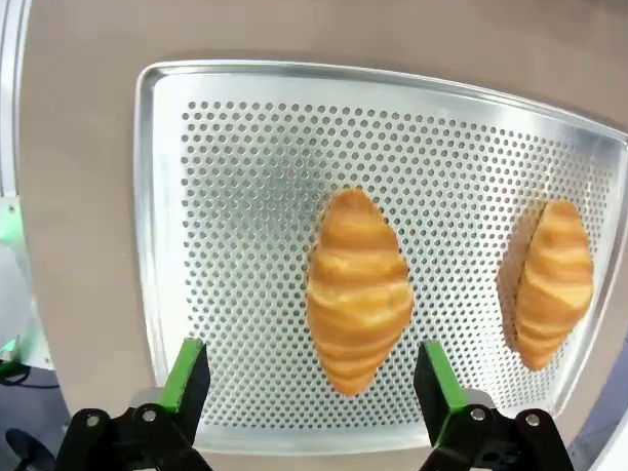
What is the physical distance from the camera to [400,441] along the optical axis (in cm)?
30.3

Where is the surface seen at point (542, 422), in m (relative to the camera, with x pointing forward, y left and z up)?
(0.078, -0.062, -0.050)

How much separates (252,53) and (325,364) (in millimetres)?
209

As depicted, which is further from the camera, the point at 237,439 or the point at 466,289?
the point at 237,439

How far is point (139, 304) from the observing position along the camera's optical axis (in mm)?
253

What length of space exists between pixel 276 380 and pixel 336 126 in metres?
0.194

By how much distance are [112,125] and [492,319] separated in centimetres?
32.2

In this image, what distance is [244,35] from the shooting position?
20.8 centimetres

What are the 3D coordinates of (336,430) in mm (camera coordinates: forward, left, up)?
(297, -20, -172)

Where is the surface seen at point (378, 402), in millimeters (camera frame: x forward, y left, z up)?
(291, -55, -142)

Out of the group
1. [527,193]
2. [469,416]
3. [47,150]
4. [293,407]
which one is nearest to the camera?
[469,416]

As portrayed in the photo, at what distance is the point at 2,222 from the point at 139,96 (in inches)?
12.35

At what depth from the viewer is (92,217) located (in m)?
0.232

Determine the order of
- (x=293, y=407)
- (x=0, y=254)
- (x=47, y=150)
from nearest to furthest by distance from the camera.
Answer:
1. (x=47, y=150)
2. (x=293, y=407)
3. (x=0, y=254)

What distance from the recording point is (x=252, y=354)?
0.883 ft

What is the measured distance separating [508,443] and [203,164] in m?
0.217

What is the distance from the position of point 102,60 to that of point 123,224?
0.380 ft

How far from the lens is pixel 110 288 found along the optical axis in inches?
9.75

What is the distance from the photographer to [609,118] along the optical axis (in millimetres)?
237

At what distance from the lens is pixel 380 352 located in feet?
0.760

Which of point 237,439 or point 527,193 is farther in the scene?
point 237,439

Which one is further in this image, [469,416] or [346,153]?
[346,153]

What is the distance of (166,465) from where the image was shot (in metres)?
0.069
